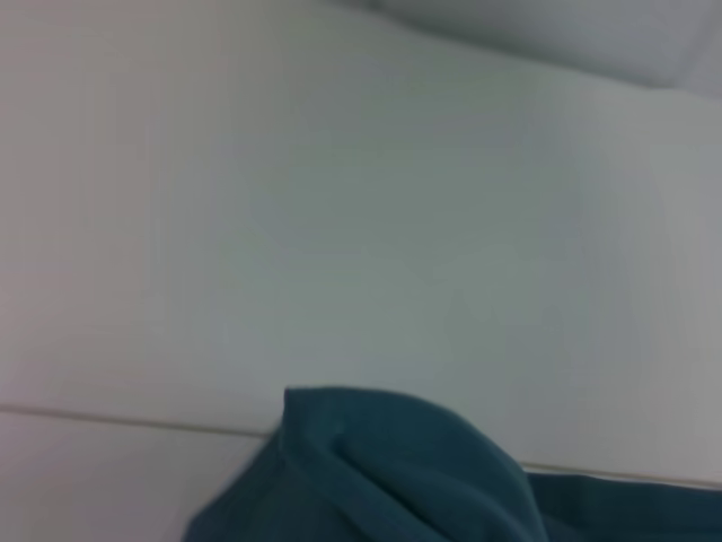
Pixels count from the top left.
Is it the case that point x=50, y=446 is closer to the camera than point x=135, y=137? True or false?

true

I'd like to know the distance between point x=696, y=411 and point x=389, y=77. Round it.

~42 centimeters

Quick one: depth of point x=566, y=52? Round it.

~82 centimeters

